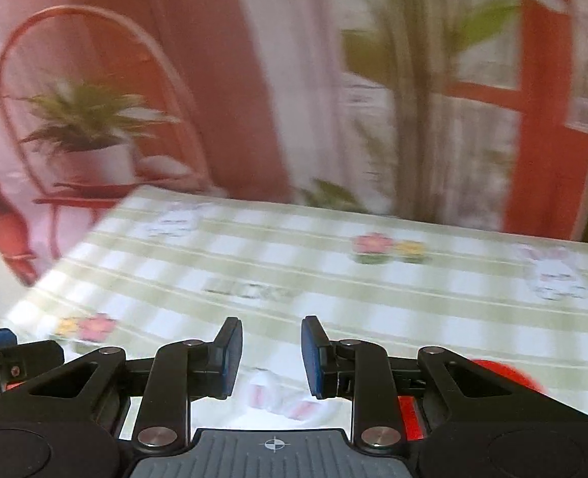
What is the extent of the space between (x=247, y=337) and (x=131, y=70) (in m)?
0.379

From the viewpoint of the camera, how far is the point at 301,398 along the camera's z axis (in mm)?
272

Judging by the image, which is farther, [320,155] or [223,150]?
[223,150]

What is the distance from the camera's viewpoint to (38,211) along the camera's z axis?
72.1 centimetres

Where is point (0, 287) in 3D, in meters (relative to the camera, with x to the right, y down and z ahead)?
(-0.926, 0.155, 0.942)

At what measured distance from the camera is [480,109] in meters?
0.354

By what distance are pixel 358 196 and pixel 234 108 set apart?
198mm

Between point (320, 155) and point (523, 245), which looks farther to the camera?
point (320, 155)

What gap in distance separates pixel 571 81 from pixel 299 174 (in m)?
0.364

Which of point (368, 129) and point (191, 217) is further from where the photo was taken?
point (191, 217)

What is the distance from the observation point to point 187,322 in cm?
34.7

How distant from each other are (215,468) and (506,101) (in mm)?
410

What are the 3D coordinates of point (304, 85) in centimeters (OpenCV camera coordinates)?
(1.4, -17.4, 41.1)

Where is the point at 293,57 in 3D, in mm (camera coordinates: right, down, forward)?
(2, -200, 389)

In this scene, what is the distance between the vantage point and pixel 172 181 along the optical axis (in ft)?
1.934

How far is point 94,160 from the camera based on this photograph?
590mm

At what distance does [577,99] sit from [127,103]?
1.880 ft

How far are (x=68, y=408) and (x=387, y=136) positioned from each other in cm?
42.2

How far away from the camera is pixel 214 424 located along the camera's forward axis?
26.0 centimetres

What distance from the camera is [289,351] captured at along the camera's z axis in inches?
12.16

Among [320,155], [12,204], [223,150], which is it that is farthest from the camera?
[12,204]

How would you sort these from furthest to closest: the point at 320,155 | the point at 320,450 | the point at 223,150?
the point at 223,150 → the point at 320,155 → the point at 320,450

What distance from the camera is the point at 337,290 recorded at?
14.15 inches
